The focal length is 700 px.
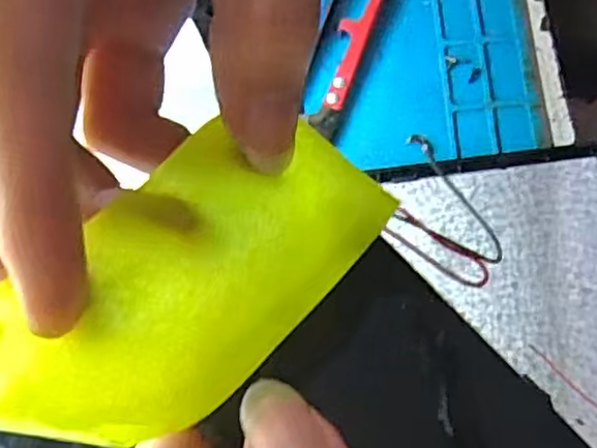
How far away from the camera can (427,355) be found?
0.162 metres

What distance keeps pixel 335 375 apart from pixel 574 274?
0.110m

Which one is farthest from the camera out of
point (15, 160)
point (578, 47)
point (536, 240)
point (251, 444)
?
point (578, 47)

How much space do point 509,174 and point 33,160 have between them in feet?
0.552

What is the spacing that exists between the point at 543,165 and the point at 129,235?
0.153 m

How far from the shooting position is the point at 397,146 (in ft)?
0.837

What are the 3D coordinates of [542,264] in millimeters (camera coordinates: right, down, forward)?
(82, 13, 230)

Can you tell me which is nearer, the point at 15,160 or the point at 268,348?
the point at 15,160

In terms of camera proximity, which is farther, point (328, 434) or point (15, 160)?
point (328, 434)

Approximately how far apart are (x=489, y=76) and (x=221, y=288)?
0.517ft

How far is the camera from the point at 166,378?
140mm

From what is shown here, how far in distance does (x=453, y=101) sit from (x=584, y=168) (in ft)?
0.174

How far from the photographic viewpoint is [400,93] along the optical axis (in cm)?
26.3

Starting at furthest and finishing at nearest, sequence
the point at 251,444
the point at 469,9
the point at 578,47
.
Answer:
the point at 578,47 → the point at 469,9 → the point at 251,444

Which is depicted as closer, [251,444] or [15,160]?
[15,160]

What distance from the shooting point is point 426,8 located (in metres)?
0.274

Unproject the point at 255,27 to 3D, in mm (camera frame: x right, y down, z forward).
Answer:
(-9, -39, 141)

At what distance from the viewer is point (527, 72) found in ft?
0.851

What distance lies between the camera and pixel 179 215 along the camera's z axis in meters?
0.154

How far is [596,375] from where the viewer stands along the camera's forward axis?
216mm

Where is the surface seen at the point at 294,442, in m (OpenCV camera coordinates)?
(-0.001, 0.044, 0.142)

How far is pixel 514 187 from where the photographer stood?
24.0cm

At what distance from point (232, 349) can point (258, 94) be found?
0.178 feet
